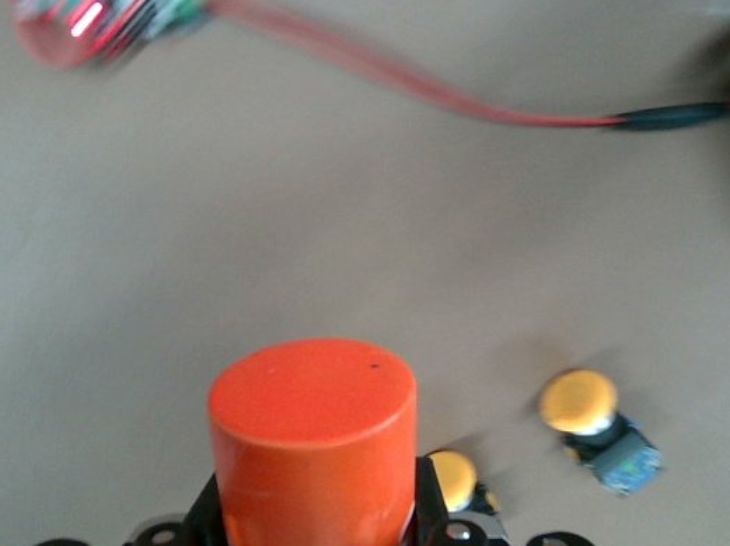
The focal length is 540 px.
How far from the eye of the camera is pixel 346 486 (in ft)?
0.33

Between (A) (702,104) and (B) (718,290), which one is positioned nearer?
(A) (702,104)

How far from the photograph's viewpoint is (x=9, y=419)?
273 mm

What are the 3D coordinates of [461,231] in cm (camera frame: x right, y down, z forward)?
(4.8, -2.0, 27.1)

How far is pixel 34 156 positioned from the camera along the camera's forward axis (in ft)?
0.75

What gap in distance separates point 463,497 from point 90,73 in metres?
0.27

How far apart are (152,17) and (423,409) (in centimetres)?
23.3

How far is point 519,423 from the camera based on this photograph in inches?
12.70

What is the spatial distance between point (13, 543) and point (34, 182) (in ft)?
0.70

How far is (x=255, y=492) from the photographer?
0.337 feet

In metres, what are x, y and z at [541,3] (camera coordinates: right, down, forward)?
(0.076, -0.117, 0.236)

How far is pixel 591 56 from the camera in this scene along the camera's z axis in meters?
0.25

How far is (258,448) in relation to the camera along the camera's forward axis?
98 mm

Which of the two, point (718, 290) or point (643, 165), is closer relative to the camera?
point (643, 165)

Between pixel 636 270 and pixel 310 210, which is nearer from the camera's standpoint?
pixel 310 210

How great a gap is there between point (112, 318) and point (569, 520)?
0.31 metres

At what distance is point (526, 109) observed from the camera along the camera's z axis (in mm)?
252

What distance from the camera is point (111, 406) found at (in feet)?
0.91

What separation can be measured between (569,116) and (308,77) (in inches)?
4.84

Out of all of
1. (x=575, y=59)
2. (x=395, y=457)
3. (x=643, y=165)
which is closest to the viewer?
(x=395, y=457)

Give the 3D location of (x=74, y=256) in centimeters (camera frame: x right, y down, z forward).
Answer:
(-13.3, -0.7, 24.7)

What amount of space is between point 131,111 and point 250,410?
17.3 cm

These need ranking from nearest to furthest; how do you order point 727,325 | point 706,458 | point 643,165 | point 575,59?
point 575,59 → point 643,165 → point 727,325 → point 706,458
